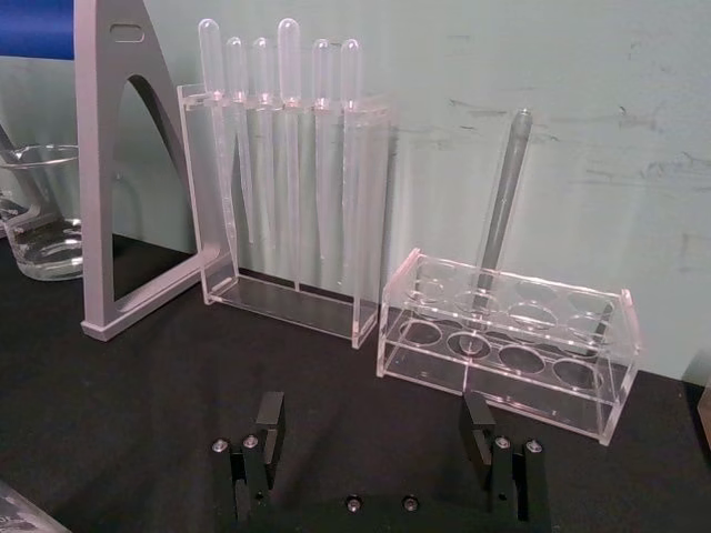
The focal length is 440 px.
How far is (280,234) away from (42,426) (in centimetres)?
23.8

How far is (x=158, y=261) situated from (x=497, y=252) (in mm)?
349

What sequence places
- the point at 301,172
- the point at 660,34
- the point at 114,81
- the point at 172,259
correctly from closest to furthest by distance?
the point at 660,34, the point at 114,81, the point at 301,172, the point at 172,259

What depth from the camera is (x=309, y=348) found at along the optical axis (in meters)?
0.344

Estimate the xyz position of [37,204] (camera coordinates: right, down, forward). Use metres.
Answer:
(-0.289, -0.057, 0.397)

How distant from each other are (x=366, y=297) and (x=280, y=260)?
0.121 meters

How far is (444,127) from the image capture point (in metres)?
0.322

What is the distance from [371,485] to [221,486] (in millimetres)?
138

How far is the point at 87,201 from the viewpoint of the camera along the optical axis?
12.60 inches

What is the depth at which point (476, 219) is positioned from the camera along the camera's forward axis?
0.341 m

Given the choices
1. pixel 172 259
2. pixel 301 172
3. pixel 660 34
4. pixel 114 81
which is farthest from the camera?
pixel 172 259

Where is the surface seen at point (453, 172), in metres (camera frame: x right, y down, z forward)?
(0.077, -0.072, 0.333)

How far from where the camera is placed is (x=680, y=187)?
27.5cm

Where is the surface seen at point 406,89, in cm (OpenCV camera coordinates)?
(3.9, -13.1, 32.3)

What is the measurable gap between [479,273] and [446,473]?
15.8cm

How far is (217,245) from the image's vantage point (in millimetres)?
392

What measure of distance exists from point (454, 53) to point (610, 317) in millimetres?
220

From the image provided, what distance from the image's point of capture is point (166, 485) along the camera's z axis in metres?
0.238

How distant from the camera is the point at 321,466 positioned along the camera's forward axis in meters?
0.252

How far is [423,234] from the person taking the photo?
0.364 m

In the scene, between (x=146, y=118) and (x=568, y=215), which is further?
(x=146, y=118)

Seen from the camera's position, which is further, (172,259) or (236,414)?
(172,259)

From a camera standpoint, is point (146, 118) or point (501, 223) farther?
point (146, 118)
